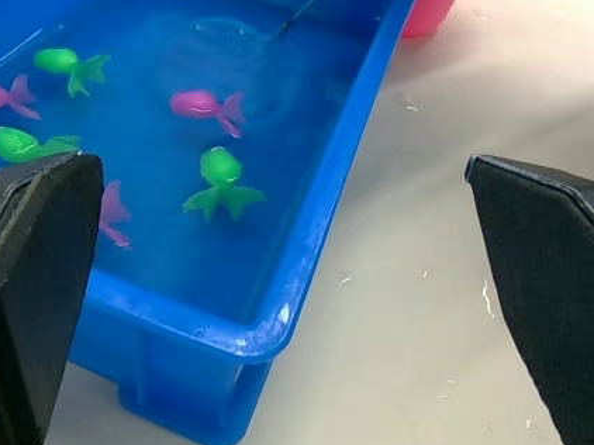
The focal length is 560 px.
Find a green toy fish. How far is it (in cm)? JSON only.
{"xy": [17, 145], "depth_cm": 22.4}
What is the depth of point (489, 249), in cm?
9.3
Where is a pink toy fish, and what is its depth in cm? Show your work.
Position in the image: (192, 103)
Opposite edges: (172, 110), (243, 115)
Apparent size = sqrt((243 - 172)^2 + (115 - 110)^2) = 71 px
Real size ≈ 3.6 cm
Depth = focal length * real size / apparent size = 560 * 3.6 / 71 = 28.4 cm
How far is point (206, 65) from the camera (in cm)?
31.5
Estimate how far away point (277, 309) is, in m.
0.153
